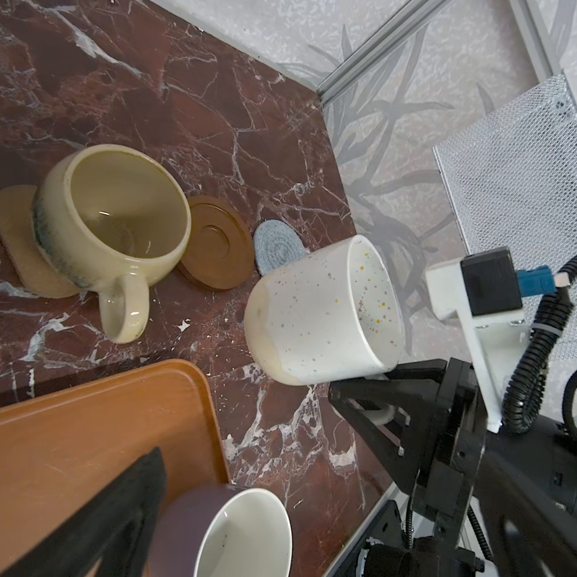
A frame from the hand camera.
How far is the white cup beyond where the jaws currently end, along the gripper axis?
approximately 10.9 centimeters

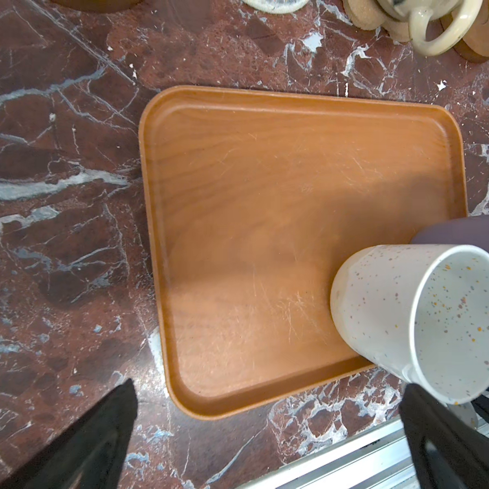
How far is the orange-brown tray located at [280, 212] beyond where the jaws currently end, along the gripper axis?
approximately 15.2 centimeters

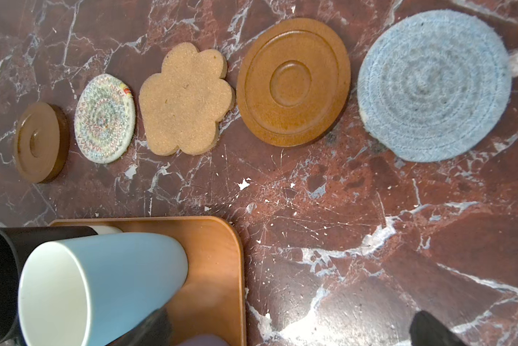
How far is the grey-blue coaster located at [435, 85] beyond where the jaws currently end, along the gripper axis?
approximately 13.6 centimeters

